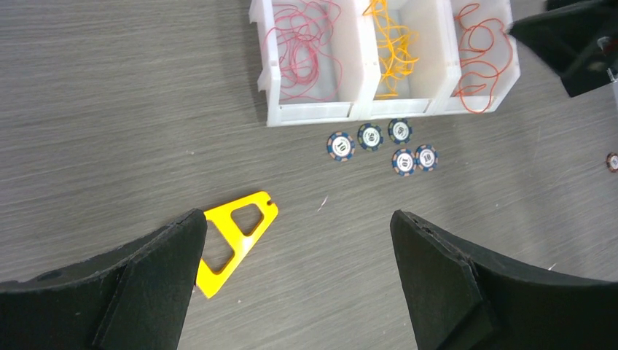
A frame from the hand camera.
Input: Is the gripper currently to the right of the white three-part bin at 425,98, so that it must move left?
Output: no
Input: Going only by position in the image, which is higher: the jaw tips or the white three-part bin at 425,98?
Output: the white three-part bin at 425,98
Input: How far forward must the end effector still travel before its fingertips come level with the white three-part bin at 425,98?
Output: 274 millimeters
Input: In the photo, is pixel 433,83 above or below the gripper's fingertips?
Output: above
